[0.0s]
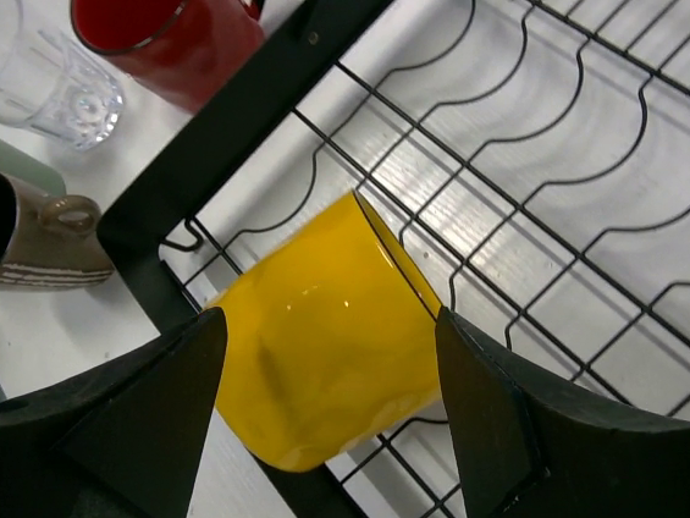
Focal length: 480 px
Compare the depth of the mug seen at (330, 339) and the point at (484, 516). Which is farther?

The mug seen at (330, 339)

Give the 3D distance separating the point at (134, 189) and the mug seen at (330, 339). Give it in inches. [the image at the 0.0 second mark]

5.8 in

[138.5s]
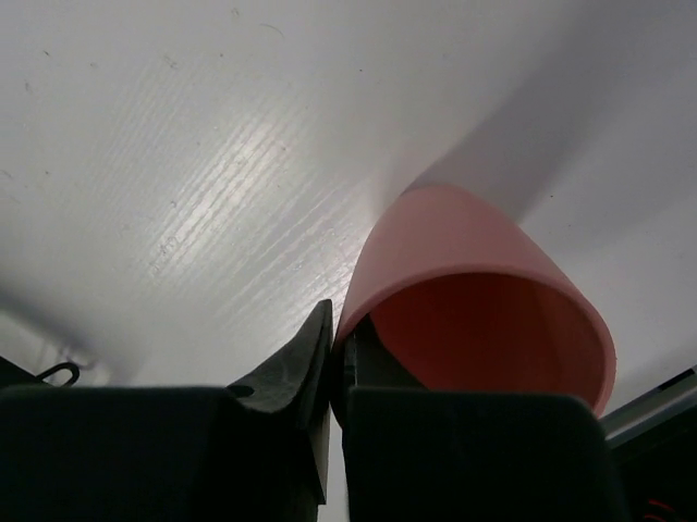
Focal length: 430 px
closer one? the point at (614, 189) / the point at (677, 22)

The point at (677, 22)

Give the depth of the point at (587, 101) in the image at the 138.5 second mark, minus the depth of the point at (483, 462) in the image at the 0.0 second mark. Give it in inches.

3.3 in

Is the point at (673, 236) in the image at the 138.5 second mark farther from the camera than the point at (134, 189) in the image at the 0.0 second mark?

No

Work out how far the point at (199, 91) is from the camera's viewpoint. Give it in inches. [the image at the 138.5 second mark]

7.7 in

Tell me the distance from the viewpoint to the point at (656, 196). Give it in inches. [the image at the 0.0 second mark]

9.2 in

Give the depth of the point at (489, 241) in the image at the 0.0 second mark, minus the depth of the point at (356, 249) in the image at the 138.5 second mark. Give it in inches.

1.5 in

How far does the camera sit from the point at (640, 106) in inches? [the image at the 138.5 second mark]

7.0 in

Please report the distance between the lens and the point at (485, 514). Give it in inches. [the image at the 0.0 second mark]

3.7 in

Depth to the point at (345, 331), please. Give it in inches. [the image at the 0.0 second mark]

6.3 in

